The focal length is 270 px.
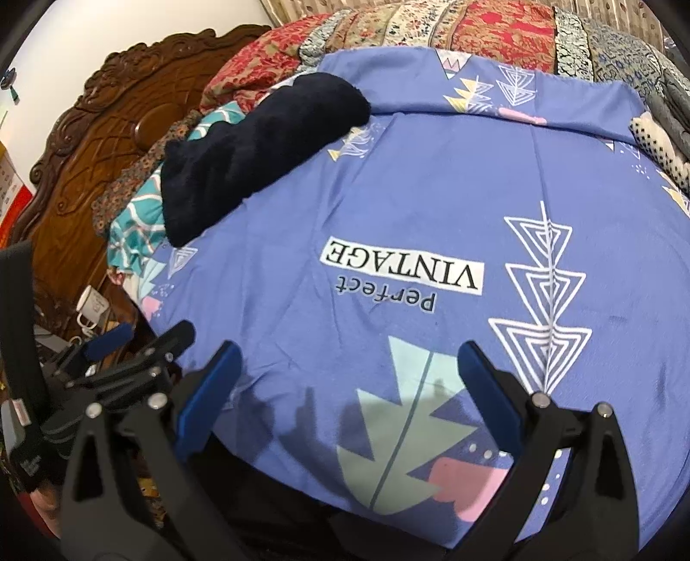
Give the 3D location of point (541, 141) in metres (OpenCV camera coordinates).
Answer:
(0.296, -0.206, 0.292)

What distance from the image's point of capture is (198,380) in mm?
78

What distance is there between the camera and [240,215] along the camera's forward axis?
41.6 cm

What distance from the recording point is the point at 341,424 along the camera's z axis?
0.192 metres

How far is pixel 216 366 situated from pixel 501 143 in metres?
0.431

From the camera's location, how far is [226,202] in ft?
1.415

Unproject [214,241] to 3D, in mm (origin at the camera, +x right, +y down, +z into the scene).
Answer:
(-226, -57, 402)

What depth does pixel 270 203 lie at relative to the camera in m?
0.401

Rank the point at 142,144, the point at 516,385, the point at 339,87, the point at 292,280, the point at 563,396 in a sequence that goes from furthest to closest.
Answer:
the point at 142,144
the point at 339,87
the point at 292,280
the point at 563,396
the point at 516,385

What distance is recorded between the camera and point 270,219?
0.370 m

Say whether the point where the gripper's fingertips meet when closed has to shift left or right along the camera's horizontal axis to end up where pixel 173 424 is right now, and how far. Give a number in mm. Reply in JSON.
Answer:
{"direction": "left", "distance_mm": 55}

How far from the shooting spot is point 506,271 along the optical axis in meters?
0.216

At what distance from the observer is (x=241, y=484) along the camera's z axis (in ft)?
0.601

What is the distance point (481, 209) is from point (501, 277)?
0.093m

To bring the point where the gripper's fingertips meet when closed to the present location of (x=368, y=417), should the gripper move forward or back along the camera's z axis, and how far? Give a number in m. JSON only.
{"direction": "forward", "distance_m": 0.059}

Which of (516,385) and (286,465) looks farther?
(286,465)

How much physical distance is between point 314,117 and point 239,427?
1.617 ft

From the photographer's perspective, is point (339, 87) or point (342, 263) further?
point (339, 87)

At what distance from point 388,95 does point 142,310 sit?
0.651 metres

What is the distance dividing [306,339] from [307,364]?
25 mm

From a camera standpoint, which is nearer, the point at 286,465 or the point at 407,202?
the point at 286,465

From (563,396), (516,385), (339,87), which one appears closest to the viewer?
(516,385)

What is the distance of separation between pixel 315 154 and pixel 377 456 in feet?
1.545

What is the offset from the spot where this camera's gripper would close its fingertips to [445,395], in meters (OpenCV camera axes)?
(0.072, 0.055, 0.048)

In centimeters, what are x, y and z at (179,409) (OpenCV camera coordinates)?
(-5.3, 4.2, 6.3)

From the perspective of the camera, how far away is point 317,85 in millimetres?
433

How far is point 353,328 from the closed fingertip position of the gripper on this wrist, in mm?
107
